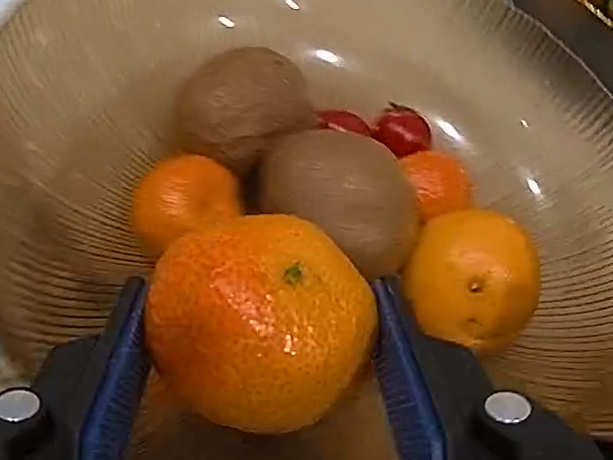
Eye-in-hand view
Jaw opening for the bumpy mandarin (centimeters)?
=> Looks like 4.2 cm.
How far does the bumpy mandarin lie from the point of view of this shot (centimeters)?
=> Estimated at 9.9 cm.
